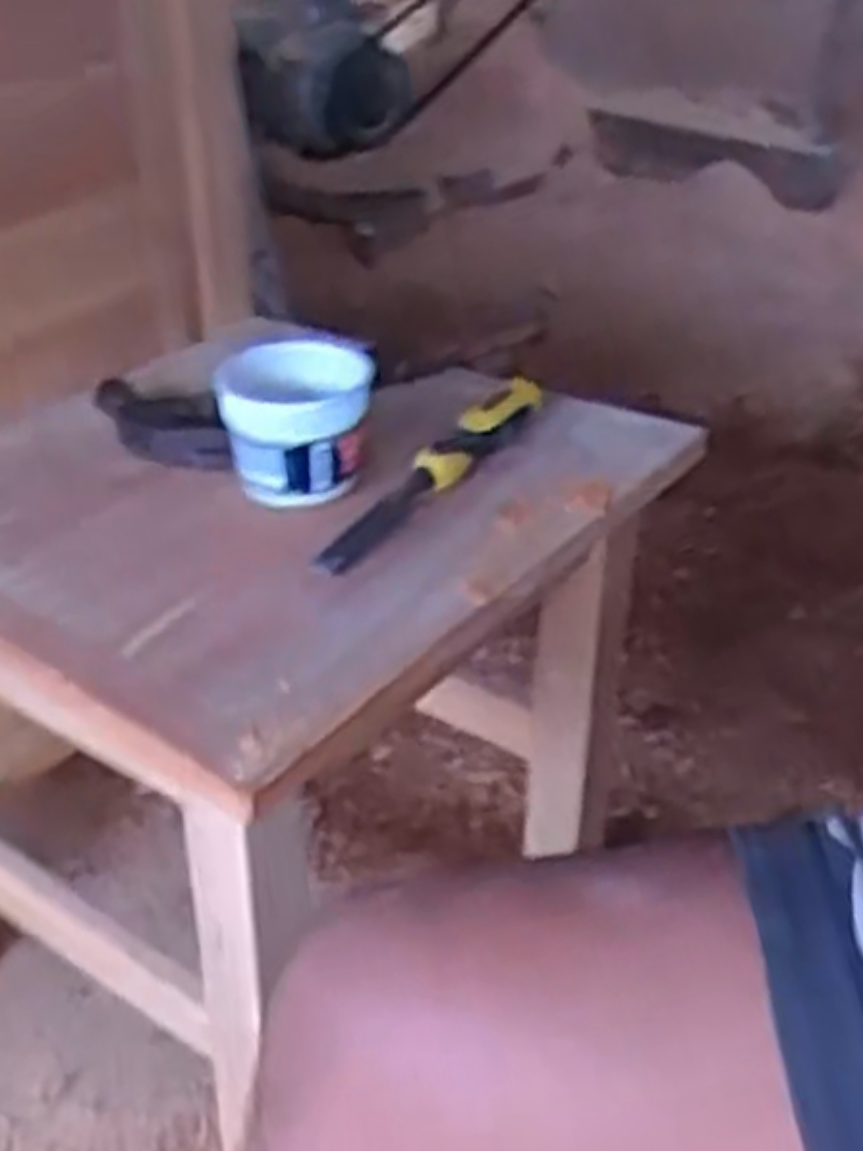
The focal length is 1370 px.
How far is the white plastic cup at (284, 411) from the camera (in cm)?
86.1
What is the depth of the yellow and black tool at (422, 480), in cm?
85.6
